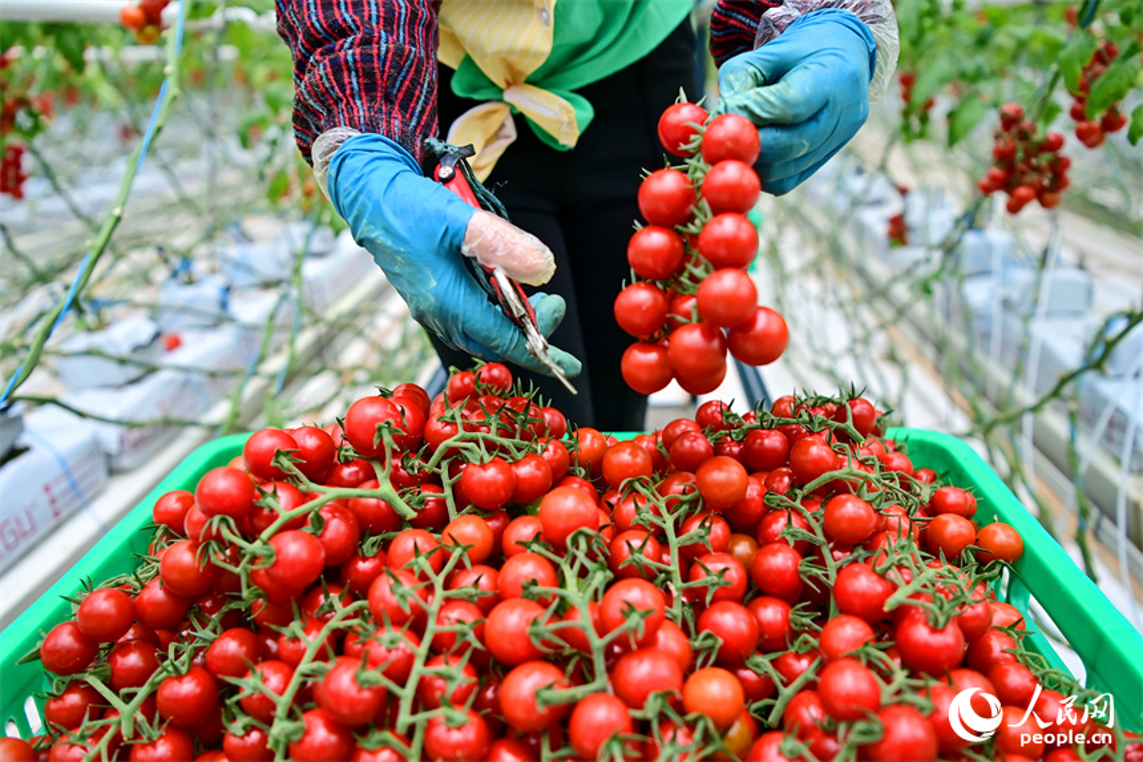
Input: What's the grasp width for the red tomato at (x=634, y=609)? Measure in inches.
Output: 1 inch
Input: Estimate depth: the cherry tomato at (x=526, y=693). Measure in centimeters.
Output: 42 centimeters
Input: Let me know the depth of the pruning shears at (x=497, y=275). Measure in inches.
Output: 21 inches
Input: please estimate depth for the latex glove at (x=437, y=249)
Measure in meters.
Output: 0.55 meters
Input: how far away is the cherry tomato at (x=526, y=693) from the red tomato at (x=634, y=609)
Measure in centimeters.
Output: 6 centimeters
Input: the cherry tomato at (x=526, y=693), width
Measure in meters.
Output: 0.03 meters
